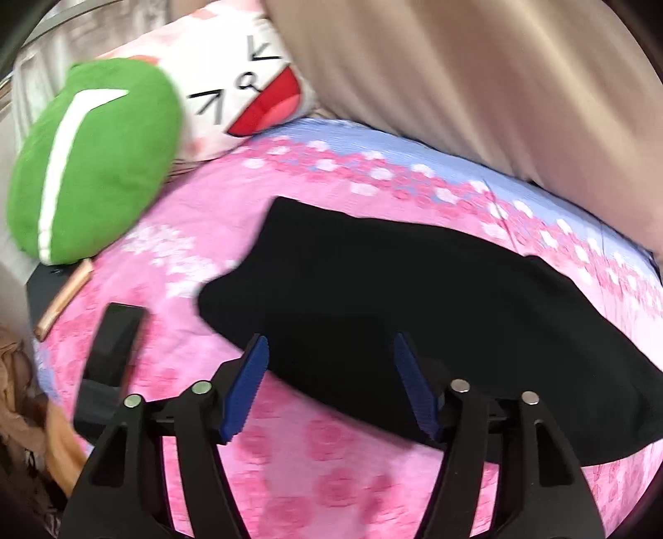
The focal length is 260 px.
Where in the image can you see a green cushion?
[90,157]

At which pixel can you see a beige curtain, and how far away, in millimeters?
(497, 83), 234 millimeters

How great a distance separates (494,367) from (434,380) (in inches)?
5.69

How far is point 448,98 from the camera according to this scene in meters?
0.31

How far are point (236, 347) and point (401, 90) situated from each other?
1.435 feet

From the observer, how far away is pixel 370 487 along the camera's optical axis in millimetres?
126

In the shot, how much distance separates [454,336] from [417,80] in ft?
1.24

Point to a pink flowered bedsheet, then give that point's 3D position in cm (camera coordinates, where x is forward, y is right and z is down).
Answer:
(199,265), at (24.3, -13.6, -0.5)

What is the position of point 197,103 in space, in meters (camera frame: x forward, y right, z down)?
(0.300, -0.210, -0.266)

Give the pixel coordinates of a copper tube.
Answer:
(61, 299)

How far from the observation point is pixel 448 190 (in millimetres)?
333

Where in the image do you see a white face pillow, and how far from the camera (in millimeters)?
(249, 91), 339 millimeters

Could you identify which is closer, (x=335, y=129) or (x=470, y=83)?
(x=470, y=83)

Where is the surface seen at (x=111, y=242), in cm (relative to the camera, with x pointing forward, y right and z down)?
(26.1, -31.0, -3.9)

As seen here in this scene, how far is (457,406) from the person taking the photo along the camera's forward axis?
67mm

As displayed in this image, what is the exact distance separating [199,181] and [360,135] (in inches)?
11.92

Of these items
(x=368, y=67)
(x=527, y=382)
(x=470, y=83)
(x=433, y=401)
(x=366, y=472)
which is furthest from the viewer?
(x=368, y=67)

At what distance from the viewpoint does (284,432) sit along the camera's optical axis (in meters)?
0.15

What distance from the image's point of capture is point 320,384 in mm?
171

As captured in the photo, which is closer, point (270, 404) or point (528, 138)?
point (270, 404)

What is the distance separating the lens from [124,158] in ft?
0.74

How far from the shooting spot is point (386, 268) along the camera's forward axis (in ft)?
0.76
